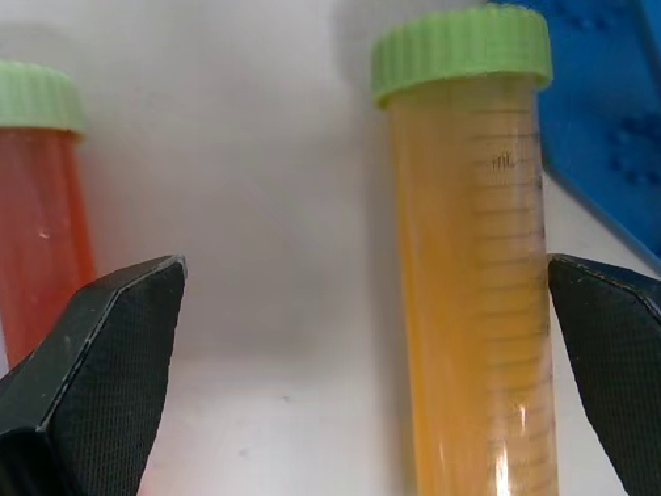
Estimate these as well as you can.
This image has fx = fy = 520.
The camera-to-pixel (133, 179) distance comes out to 4 inches.
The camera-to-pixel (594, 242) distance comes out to 5 inches.
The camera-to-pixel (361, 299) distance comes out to 4 inches.
